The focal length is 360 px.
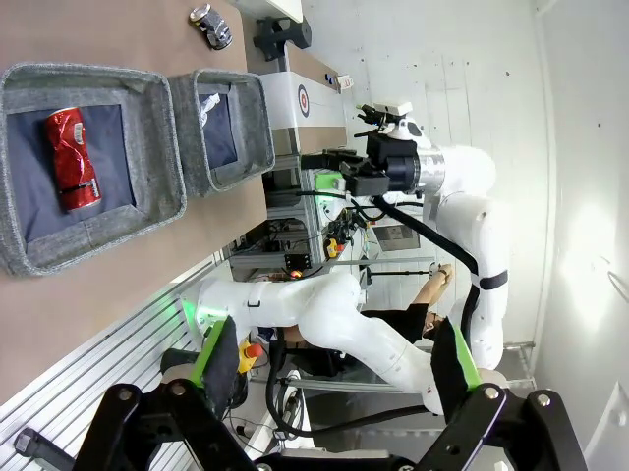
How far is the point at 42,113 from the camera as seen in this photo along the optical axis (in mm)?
329

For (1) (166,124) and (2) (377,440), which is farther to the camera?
(2) (377,440)

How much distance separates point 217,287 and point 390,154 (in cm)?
57.6

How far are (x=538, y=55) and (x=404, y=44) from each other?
49.97 inches

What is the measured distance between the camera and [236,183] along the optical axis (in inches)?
26.12

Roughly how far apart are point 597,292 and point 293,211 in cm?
224.9

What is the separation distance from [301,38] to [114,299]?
2739mm

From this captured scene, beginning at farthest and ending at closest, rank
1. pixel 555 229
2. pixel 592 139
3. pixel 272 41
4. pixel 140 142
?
pixel 555 229
pixel 272 41
pixel 592 139
pixel 140 142

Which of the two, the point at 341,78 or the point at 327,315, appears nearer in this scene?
the point at 327,315

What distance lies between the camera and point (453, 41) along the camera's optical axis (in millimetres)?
2718

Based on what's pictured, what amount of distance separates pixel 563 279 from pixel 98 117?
135.27 inches

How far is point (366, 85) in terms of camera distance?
3.081 metres

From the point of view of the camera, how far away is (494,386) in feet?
0.308

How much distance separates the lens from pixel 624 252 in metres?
1.647

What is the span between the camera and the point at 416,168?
0.523 metres

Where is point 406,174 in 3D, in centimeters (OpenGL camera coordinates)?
(13.3, 9.9, -52.0)

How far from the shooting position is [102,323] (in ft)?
1.425

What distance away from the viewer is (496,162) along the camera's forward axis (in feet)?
9.726

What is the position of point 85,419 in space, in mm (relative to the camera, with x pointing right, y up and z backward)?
(-427, -331, -498)

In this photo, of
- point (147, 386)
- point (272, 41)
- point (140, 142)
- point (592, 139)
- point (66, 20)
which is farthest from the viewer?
point (272, 41)

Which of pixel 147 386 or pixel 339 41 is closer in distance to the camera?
pixel 147 386

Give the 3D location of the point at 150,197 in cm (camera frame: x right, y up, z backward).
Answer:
(-26.4, 6.6, -52.0)

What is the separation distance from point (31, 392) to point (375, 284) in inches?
125.61
